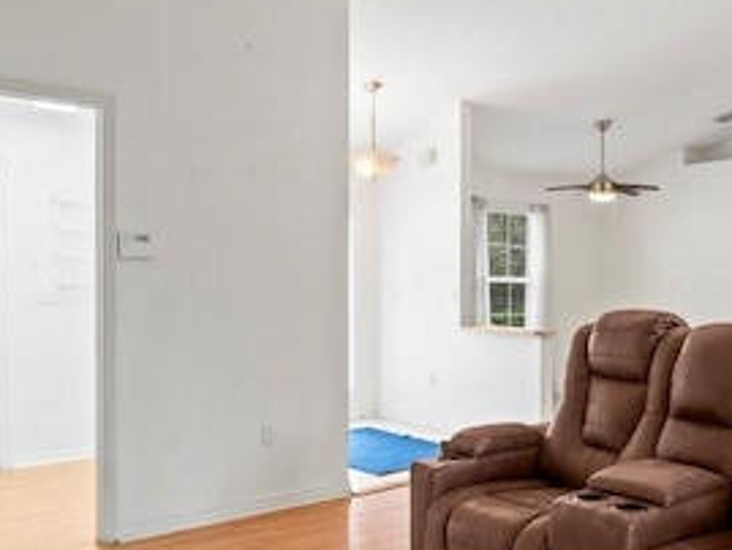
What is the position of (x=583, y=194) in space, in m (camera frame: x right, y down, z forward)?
(2.62, -0.97, 9.35)

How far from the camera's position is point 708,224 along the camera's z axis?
8.52 meters

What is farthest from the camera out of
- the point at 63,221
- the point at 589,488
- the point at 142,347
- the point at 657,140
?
the point at 657,140

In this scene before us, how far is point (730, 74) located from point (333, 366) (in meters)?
4.62

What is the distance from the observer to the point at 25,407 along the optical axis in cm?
624

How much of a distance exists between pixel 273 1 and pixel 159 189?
124cm

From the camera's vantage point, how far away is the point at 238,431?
4.63 meters

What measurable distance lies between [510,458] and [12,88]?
2.78m

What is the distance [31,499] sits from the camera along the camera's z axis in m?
5.26

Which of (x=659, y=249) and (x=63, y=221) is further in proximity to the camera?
(x=659, y=249)

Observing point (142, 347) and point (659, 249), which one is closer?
point (142, 347)

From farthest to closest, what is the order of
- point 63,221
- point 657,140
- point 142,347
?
point 657,140 → point 63,221 → point 142,347

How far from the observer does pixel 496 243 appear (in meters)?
8.97

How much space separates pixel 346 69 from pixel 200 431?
222 centimetres

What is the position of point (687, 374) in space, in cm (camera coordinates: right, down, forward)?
(110, 34, 259)

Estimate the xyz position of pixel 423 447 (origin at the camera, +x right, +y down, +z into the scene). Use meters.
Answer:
(0.50, 1.41, 6.57)

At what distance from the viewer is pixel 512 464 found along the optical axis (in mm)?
3071

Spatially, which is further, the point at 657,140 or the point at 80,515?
the point at 657,140

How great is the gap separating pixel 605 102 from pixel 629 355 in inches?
192

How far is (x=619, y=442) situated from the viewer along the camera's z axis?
284 cm

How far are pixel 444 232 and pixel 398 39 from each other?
6.24 ft

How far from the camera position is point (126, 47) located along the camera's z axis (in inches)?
172

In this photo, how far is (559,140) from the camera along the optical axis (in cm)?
810
